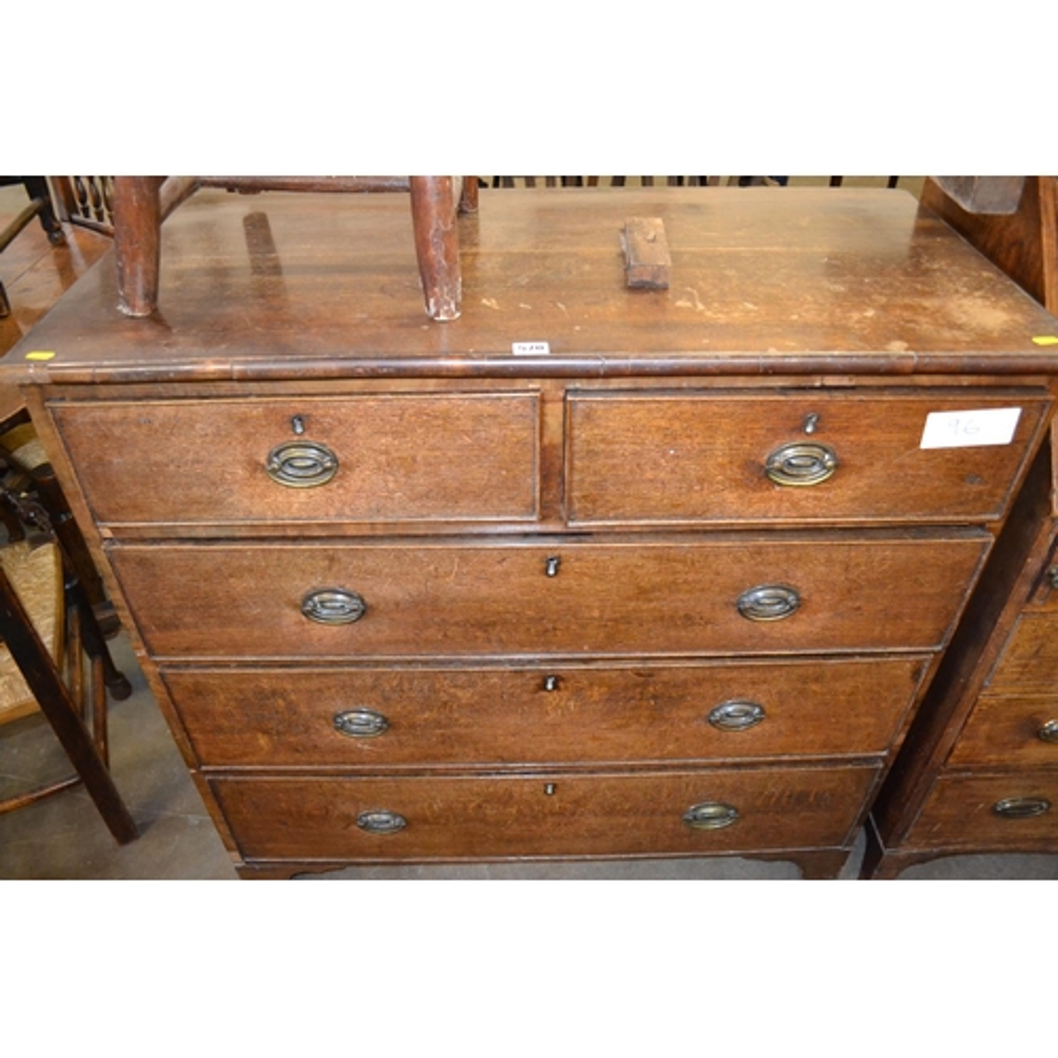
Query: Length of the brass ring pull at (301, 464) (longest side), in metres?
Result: 0.07 meters
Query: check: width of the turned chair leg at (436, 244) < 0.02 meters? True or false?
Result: False
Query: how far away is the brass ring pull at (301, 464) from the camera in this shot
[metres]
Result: 1.32 meters
